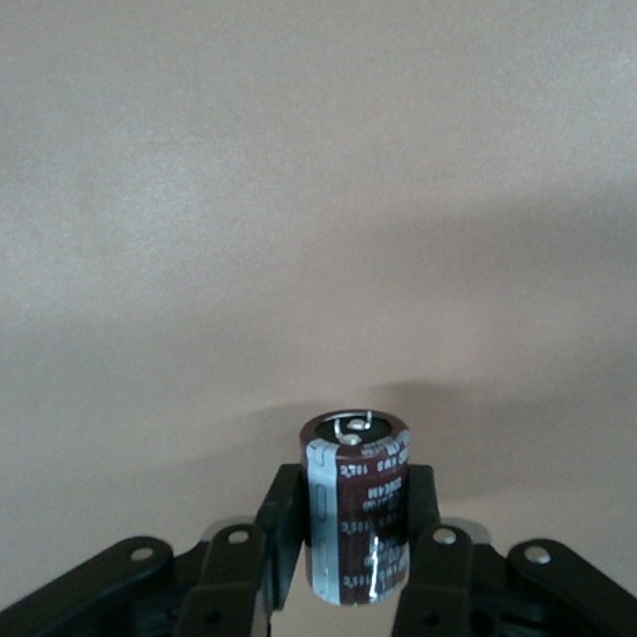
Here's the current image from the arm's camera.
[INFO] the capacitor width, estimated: 2.6 cm
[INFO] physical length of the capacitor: 5.1 cm
